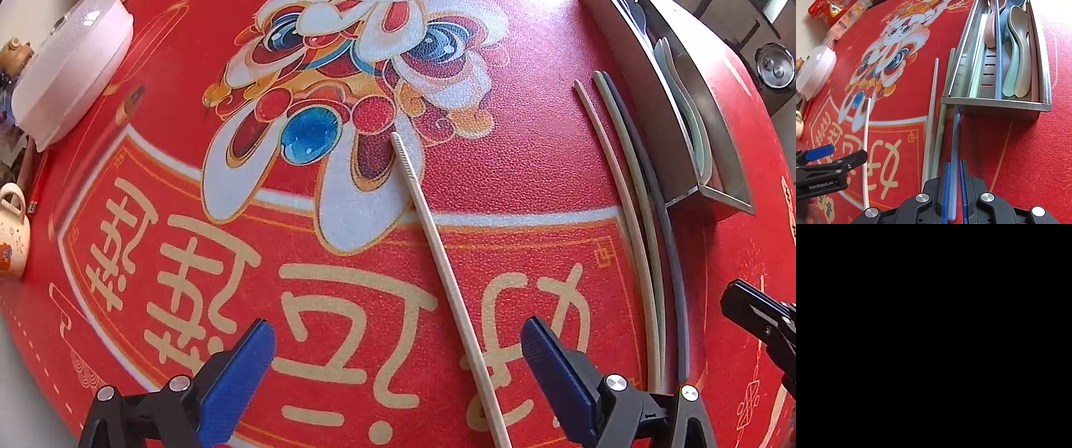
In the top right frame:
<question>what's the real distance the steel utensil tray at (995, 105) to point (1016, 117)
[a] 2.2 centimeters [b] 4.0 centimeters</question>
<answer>b</answer>
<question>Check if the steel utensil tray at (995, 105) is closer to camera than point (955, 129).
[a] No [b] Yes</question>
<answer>b</answer>
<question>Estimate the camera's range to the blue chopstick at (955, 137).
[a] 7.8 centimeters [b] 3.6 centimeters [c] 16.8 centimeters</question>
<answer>c</answer>
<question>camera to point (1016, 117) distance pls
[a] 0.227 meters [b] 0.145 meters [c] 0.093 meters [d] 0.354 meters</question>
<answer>b</answer>
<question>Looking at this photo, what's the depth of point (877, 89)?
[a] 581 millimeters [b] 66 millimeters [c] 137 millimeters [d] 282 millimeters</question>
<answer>d</answer>
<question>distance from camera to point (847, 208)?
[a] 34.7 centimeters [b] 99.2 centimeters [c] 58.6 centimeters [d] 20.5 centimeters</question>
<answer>d</answer>
